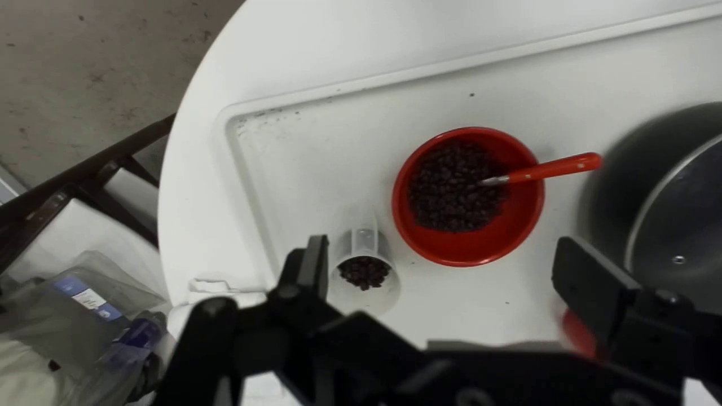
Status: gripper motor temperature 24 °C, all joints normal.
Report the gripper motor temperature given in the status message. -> 24 °C
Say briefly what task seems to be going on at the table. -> Scooping or transferring dark beans
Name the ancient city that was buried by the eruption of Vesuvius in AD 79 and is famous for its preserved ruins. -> Pompeii
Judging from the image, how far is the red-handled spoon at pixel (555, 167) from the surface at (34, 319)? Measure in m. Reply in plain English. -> Around 0.866 m, point to point.
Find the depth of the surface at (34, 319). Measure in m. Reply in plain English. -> Roughly 0.731 m.
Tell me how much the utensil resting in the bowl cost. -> Can't tell from the photo
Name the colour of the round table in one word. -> White
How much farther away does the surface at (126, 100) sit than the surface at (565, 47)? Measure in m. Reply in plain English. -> 0.793 m.
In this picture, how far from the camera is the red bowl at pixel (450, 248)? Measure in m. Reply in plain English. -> Estimated at 0.493 m.
